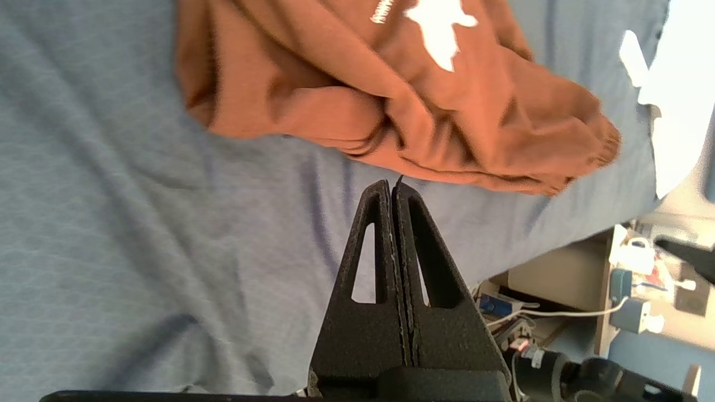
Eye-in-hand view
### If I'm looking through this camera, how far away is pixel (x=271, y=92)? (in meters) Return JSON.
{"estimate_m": 0.186}

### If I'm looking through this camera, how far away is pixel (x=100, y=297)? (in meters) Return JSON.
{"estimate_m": 0.173}

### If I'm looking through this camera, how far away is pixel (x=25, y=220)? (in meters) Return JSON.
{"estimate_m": 0.147}

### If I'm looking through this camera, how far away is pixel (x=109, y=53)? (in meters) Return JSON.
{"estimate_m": 0.158}

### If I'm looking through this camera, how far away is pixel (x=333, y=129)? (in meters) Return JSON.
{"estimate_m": 0.223}

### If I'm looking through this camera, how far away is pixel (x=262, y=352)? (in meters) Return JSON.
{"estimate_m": 0.252}

